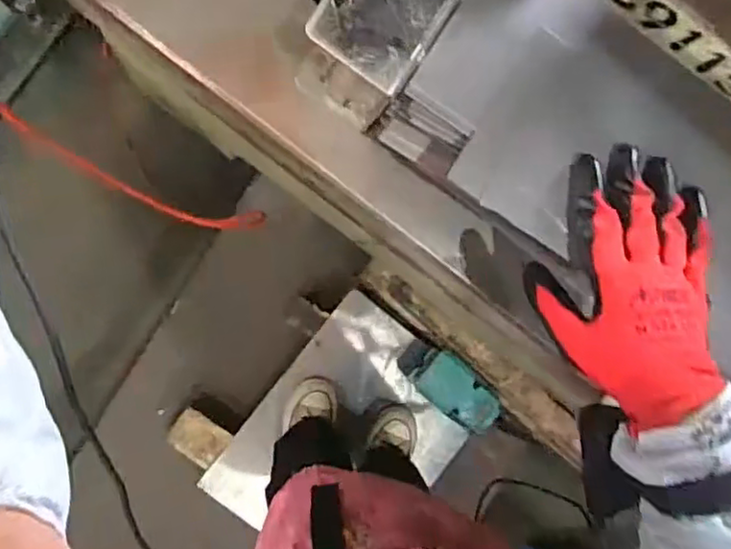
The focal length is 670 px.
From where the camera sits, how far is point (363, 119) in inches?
21.24

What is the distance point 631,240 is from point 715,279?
11.5 centimetres

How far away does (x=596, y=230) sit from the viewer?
42.3cm

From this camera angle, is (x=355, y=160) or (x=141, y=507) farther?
(x=141, y=507)

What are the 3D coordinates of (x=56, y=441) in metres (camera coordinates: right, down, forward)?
(-0.152, 0.082, 0.327)

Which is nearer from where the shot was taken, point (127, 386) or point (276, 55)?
point (276, 55)

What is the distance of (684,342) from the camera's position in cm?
40.0

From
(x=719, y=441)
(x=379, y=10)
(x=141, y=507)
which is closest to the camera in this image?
(x=719, y=441)

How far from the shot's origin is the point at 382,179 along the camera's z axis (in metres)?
0.55

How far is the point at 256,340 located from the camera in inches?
54.80

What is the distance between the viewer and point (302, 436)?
4.244ft

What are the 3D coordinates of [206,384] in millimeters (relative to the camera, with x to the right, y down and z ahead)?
(-329, 228, 1381)

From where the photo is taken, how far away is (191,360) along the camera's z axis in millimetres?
1384

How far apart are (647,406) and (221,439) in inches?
43.69

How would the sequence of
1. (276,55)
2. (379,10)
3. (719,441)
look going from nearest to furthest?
(719,441), (379,10), (276,55)

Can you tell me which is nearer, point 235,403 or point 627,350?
point 627,350

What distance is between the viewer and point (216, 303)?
1.38 m

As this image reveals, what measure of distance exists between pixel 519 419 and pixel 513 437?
2.77 inches

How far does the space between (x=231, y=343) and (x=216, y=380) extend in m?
0.08

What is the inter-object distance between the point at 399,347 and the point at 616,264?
1.00 meters

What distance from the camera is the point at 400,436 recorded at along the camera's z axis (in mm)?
1381

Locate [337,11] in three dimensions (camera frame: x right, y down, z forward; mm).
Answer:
(-17, -161, 408)

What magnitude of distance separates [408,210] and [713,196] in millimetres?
227
